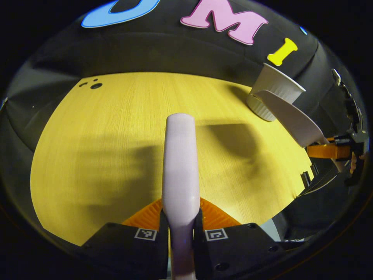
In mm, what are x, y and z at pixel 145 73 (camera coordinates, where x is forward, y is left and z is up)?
(491, 190, 367)

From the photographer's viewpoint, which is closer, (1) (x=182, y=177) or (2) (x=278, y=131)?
(1) (x=182, y=177)

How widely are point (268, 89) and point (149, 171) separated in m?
0.53

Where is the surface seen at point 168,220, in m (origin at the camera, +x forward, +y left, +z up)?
(0.091, 0.016, -0.085)

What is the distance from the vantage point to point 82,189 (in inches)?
6.61

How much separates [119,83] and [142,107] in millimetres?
215

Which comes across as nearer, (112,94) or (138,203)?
(138,203)

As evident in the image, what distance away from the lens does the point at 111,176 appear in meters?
0.21

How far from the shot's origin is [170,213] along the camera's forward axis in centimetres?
9.5

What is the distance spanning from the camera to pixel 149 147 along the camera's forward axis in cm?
27.2

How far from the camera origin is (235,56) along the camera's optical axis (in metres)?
0.46

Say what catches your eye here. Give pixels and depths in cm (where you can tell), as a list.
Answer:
- yellow desktop (106, 147): 24.1 cm
- pale broom (180, 163): 12.1 cm
- dustpan (290, 116)
- bin (275, 90): 36.1 cm

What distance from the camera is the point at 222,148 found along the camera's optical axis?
1.054ft

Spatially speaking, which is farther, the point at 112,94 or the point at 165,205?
the point at 112,94

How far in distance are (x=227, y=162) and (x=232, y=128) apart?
0.14 meters

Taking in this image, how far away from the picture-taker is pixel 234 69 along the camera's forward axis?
1.788 ft

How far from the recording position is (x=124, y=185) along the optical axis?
20.6 centimetres

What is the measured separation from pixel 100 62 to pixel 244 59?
27.76 inches
